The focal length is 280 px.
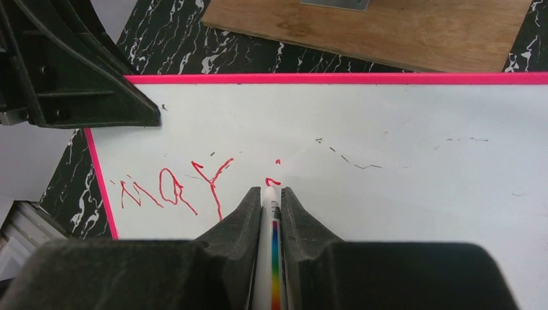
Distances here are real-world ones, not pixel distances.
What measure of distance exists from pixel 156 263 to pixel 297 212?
0.077 metres

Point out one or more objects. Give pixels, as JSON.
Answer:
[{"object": "marker", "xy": [271, 205]}]

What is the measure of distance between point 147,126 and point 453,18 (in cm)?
35.6

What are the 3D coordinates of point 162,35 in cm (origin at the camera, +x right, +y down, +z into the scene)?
(-21.2, -23.2, 52.8)

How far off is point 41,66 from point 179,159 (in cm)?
10.6

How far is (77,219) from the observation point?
0.492 m

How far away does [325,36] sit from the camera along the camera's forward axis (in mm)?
386

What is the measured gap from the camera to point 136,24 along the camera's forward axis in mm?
569

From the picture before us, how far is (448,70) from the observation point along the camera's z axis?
316 millimetres

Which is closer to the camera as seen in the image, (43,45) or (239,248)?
(239,248)

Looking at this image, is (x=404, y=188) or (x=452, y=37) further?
(x=452, y=37)

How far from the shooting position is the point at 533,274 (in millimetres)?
157

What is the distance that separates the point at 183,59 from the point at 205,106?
35.8 centimetres

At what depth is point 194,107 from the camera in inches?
7.35

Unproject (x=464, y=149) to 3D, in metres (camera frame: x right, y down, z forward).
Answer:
(0.101, -0.004, 0.147)

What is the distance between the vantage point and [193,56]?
483 mm

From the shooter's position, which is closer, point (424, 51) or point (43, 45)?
point (43, 45)

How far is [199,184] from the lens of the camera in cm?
20.3
